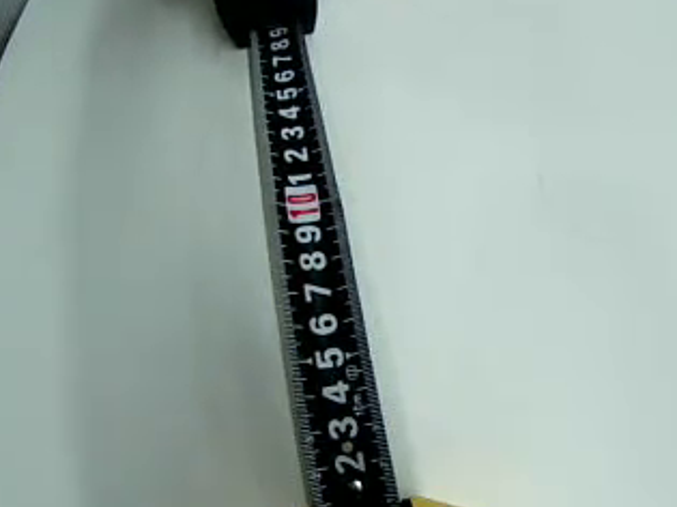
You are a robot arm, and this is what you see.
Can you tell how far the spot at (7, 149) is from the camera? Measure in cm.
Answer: Somewhere near 19.0cm.
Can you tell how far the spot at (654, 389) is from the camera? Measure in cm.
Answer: It's about 11.8cm away.
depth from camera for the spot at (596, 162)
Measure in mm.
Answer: Roughly 150mm.
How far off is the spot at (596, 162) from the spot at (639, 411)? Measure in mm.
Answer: About 92mm, straight-line.
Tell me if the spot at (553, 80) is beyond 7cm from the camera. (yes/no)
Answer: Yes.
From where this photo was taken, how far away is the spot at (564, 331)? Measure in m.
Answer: The depth is 0.129m.
